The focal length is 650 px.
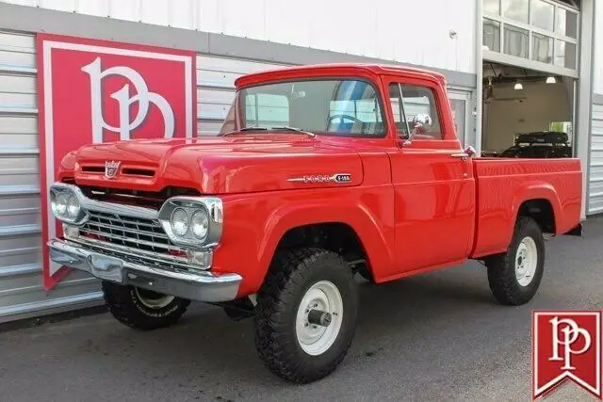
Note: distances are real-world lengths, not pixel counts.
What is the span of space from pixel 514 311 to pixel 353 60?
4113 millimetres

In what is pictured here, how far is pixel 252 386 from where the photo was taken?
13.8 ft

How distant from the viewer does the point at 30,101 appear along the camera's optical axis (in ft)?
18.2

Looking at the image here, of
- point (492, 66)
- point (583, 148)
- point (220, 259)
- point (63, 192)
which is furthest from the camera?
point (492, 66)

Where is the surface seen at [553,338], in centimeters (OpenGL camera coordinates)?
(121, -66, -309)

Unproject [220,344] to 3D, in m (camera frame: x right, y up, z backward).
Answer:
(-0.64, -1.13, -5.09)

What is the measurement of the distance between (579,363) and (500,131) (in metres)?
20.0

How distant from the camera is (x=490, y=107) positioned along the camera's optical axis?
22.2m

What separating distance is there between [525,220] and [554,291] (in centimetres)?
118

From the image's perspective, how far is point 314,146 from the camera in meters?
4.41

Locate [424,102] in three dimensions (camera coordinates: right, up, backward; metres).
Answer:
(1.03, 0.83, -5.39)

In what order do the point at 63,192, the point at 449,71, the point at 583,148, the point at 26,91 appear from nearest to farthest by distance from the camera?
the point at 63,192 < the point at 26,91 < the point at 449,71 < the point at 583,148

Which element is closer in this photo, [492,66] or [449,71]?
[449,71]

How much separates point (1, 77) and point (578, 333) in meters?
4.77

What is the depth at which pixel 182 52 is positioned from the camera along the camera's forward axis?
652cm

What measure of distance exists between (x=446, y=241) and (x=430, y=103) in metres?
1.20

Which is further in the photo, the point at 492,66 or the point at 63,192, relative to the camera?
the point at 492,66

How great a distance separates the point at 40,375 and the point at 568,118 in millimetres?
16518

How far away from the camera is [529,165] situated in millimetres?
6098

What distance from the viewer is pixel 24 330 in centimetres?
553

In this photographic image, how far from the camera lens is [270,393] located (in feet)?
13.4

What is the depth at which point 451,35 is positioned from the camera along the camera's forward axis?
10.4 m

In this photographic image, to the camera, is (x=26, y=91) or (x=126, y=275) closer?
(x=126, y=275)
